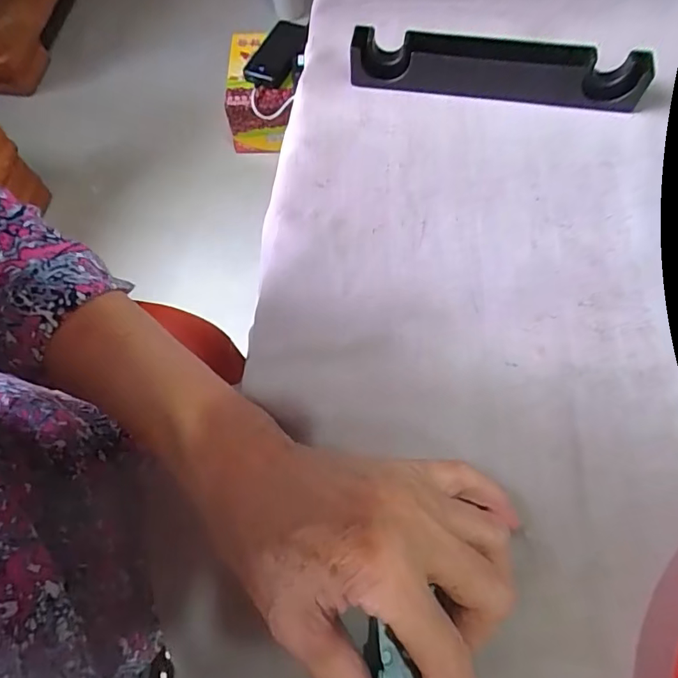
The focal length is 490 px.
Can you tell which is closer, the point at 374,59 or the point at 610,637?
the point at 610,637

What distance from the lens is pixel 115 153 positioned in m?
1.143

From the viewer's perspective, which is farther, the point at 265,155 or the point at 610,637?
the point at 265,155

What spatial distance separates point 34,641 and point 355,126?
0.346 metres

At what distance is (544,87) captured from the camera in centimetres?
33.7

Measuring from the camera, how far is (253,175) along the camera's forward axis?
1.095 metres

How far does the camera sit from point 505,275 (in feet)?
0.956

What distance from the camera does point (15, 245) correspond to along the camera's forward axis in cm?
24.9

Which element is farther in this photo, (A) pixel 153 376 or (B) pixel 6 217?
(B) pixel 6 217

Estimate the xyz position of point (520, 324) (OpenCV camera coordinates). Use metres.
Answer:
(0.103, -0.008, 0.280)

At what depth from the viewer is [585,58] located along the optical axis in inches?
12.87

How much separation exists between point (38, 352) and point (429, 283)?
8.27 inches

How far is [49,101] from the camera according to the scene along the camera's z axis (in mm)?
1080

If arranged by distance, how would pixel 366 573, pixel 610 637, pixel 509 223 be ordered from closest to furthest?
pixel 366 573 < pixel 610 637 < pixel 509 223

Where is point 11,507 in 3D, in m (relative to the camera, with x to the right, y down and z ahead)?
(-0.167, 0.086, 0.251)

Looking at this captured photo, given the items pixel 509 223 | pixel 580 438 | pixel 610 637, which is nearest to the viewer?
pixel 610 637

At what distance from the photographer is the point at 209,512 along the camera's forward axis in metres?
0.199

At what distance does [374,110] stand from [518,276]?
0.161 metres

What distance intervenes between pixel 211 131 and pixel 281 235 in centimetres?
83.1

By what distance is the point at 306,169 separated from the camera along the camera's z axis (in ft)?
1.086

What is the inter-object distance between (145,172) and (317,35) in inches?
35.74

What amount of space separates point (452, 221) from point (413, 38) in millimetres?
142

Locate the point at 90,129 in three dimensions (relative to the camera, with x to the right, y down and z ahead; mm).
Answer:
(-564, -474, 1114)
